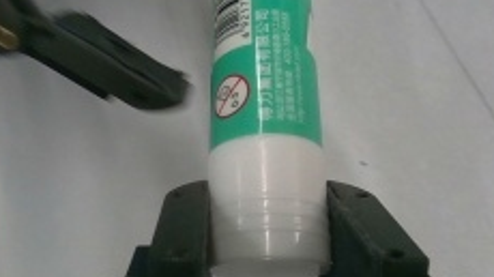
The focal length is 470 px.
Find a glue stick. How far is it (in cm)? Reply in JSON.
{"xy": [267, 181], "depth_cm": 8.5}
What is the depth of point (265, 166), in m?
0.085
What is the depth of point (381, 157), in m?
0.158
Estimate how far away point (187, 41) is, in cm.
20.2
